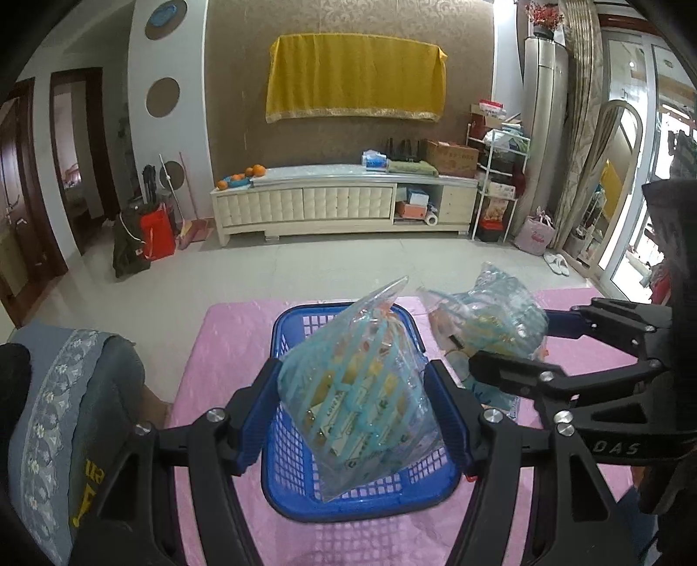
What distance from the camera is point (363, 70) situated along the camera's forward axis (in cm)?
120.8

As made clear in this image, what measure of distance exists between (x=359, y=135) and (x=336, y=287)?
3.461ft

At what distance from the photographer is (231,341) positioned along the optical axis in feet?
1.453

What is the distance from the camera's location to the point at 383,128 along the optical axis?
60.02 inches

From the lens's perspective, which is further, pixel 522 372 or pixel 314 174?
pixel 314 174

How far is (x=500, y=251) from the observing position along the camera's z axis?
1608 mm

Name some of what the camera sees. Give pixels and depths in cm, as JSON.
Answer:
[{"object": "pink quilted mat", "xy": [227, 340], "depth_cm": 44.4}, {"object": "blue plastic basket", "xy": [305, 488], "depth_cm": 25.6}]

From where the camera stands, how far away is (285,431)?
0.857 feet

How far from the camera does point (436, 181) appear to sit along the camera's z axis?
57.36 inches

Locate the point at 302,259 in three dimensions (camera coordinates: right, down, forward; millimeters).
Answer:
(-279, -179, 1443)

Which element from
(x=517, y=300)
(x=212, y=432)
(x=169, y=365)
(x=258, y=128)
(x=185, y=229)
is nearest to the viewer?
(x=212, y=432)

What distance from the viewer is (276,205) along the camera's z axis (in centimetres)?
145.3

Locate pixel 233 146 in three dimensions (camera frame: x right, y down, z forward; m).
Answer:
(-0.810, -0.981, 1.483)

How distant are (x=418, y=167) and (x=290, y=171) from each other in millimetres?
768

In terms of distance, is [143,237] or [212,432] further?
[143,237]

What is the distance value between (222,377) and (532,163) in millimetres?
2001

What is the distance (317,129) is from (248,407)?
5.892ft

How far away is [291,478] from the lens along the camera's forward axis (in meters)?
0.225
